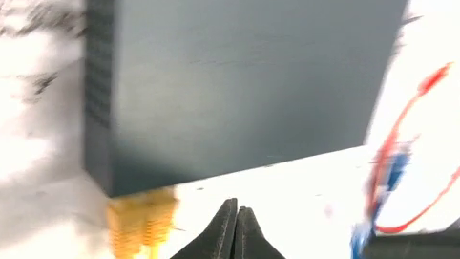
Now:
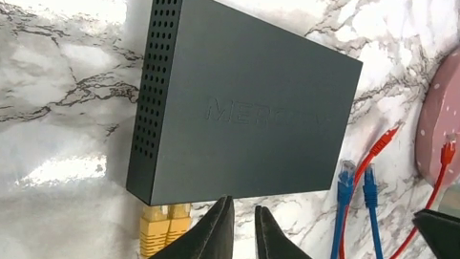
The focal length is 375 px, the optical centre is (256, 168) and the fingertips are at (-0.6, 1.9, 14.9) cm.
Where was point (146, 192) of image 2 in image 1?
[107, 181]
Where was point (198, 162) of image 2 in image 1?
[179, 131]
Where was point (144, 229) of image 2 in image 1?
[114, 222]
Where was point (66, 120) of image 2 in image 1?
out of view
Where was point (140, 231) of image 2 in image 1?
[109, 224]
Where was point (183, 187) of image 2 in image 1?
[161, 168]
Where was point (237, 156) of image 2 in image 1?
[235, 116]
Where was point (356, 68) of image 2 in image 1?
out of view
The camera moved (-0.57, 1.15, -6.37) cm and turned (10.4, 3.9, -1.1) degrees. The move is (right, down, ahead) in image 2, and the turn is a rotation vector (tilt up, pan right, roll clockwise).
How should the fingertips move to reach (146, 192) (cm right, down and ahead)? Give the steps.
Match in image 1: (107, 181)
Lens distortion: small
Without the rotation = (107, 181) rotated by (-10.4, -3.9, 1.1) degrees = (72, 249)
Disparity in x = 72 - 146 = -74 px
Pixels from centre = 72 - 256 = -184 px
Depth = (focal length × move right - pixels from centre × move ahead) / disparity = (375 × (-0.57) - (-184) × (-6.37)) / (-74) = (-213.75 - 1172.08) / (-74) = -1385.83 / (-74) = 18.7 cm
Right of the camera = (x - centre x) × depth / focal length = (146 - 256) × 18.7 / 375 = -5.5 cm
Down from the camera = (y - centre y) × depth / focal length = (192 - 168) × 18.7 / 375 = 1.2 cm
From the fingertips = (right, down, depth) - fingertips = (-5.5, 1.2, 18.7) - (-0.6, 1.9, 14.9) = (-4.9, -0.7, 3.8) cm
Between the fingers? no
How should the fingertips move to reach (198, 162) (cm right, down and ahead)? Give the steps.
Match in image 1: (179, 131)
Lens distortion: small
Without the rotation = (179, 131) rotated by (-10.4, -3.9, 1.1) degrees = (152, 197)
Disparity in x = 152 - 198 = -46 px
Pixels from centre = 152 - 256 = -104 px
Depth = (focal length × move right - pixels from centre × move ahead) / disparity = (375 × (-0.57) - (-104) × (-6.37)) / (-46) = (-213.75 - 662.48) / (-46) = -876.23 / (-46) = 19.0 cm
Right of the camera = (x - centre x) × depth / focal length = (198 - 256) × 19.0 / 375 = -2.9 cm
Down from the camera = (y - centre y) × depth / focal length = (162 - 168) × 19.0 / 375 = -0.3 cm
From the fingertips = (right, down, depth) - fingertips = (-2.9, -0.3, 19.0) - (-0.6, 1.9, 14.9) = (-2.3, -2.2, 4.1) cm
Between the fingers? no
